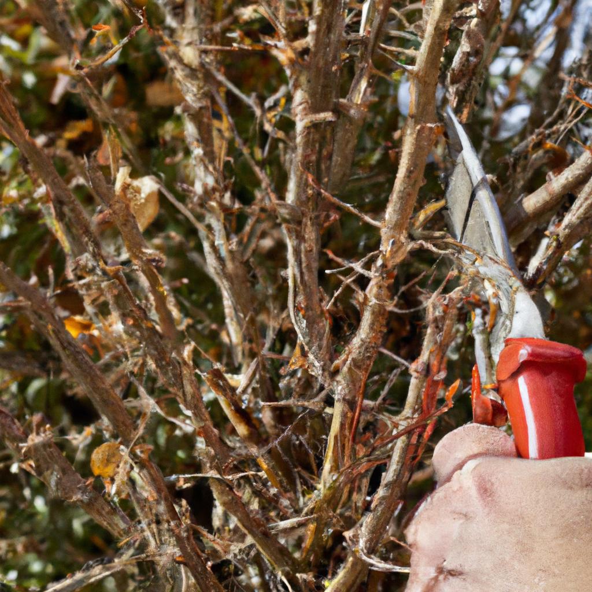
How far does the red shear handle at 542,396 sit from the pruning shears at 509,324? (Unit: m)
About 0.033 metres
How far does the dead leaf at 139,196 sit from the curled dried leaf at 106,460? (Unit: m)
About 0.134 metres
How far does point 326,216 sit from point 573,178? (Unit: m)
About 0.097 metres
